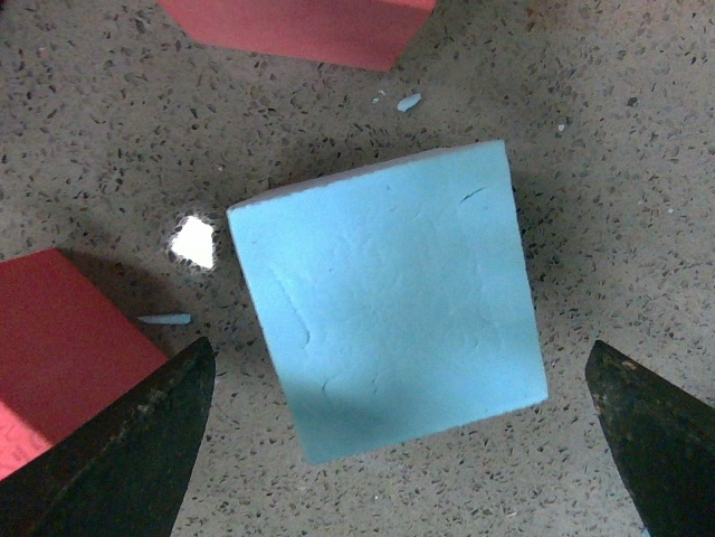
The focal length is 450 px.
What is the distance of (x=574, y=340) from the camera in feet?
0.545

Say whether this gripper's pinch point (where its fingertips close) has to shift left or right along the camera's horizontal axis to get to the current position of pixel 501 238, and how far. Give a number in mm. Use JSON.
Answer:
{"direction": "right", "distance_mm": 20}

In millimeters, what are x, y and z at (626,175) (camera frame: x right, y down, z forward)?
(94, -35, 154)

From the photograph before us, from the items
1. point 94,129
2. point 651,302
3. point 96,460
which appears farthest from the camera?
point 651,302

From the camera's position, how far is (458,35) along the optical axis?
0.454 ft

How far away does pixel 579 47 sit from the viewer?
0.143 meters

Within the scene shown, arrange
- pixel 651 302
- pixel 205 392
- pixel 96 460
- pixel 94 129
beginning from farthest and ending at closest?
1. pixel 651 302
2. pixel 94 129
3. pixel 205 392
4. pixel 96 460

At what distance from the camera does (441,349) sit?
96 mm

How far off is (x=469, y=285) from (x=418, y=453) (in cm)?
10.0

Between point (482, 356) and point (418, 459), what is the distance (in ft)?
0.293

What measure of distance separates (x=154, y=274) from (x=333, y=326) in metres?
0.080

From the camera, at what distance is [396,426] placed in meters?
0.099

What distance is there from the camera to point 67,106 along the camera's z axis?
0.132 meters

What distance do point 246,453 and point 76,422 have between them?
7.3cm

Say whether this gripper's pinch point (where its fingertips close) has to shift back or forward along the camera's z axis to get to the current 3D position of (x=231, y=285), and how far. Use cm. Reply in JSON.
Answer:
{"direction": "forward", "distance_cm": 4.6}

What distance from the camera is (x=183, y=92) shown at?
13.4cm

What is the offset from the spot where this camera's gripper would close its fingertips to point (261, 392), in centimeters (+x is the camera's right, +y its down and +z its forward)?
(-4.4, 2.3, 5.5)

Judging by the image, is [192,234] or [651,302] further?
[651,302]

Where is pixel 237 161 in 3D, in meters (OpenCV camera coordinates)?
(-0.037, -0.036, 0.140)

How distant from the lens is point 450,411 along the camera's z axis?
0.326ft

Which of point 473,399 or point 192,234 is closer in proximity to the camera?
point 473,399

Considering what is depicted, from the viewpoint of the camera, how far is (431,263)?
0.301 ft

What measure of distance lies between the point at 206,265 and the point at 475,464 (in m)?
0.125

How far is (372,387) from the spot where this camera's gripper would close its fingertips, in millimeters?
10

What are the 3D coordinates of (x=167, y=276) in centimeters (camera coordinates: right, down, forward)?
(-6.2, 0.1, 14.5)

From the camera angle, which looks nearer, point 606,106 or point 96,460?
point 96,460

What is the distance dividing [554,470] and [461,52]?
6.28 inches
